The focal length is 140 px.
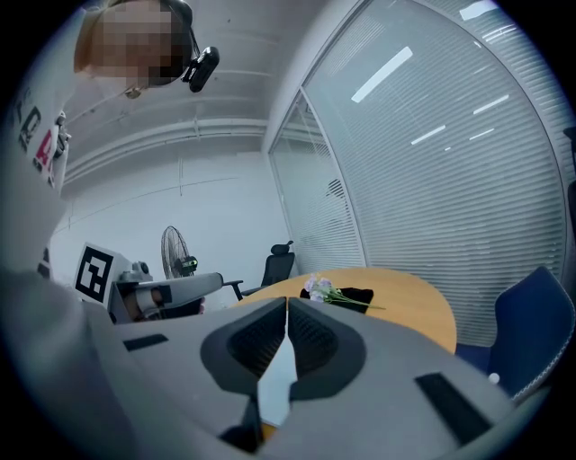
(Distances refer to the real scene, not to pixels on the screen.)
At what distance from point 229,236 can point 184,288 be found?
5.710 ft

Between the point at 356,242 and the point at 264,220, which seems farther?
the point at 264,220

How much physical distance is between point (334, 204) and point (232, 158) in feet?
6.06

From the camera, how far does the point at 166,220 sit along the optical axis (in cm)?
144.8

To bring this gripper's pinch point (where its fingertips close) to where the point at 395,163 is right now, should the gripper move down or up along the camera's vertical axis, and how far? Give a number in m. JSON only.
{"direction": "up", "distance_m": 0.393}

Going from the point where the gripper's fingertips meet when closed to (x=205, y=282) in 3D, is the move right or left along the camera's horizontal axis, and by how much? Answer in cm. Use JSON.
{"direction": "left", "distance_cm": 9.6}

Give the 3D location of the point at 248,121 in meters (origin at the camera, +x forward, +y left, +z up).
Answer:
(1.586, 0.589, 1.549)

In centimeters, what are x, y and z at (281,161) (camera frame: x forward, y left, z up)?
(168.2, 11.7, 91.3)

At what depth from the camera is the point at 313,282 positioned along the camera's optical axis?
1.677ft

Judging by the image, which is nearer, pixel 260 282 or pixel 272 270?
pixel 272 270

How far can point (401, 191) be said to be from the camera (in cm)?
55.6

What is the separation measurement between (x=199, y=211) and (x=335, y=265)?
5.926 ft

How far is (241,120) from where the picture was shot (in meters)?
1.54

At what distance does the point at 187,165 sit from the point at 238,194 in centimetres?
95.3

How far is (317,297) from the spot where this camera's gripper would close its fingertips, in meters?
0.44

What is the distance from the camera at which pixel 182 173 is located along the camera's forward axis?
161.5 cm

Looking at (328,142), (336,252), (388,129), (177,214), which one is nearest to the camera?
(388,129)

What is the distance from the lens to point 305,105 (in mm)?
986

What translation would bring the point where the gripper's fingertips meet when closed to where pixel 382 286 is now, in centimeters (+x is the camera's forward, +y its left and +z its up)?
(41.9, -43.6, -20.8)

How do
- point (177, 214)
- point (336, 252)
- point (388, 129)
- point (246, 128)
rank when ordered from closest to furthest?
point (388, 129) < point (336, 252) < point (177, 214) < point (246, 128)

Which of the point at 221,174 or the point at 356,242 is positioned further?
the point at 221,174

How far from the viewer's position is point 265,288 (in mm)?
923

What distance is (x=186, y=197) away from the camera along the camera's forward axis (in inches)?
63.08

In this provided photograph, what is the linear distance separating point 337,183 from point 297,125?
2.662 ft

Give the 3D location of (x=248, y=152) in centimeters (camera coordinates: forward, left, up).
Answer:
(206.3, 70.0, 132.1)

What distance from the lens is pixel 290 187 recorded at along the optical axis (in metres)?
1.61

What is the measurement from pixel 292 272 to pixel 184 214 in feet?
5.65
